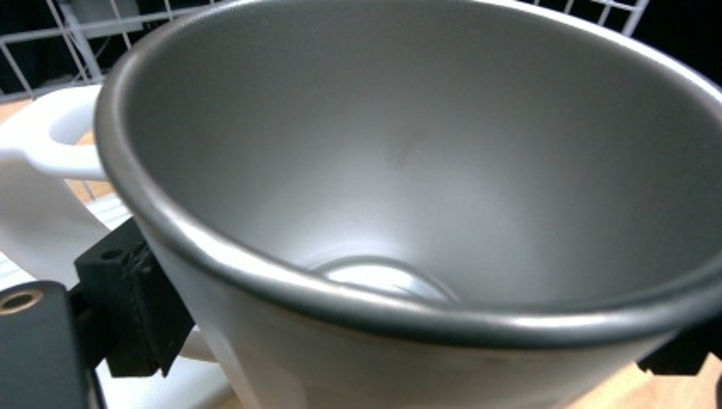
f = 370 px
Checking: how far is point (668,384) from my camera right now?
7.2 inches.
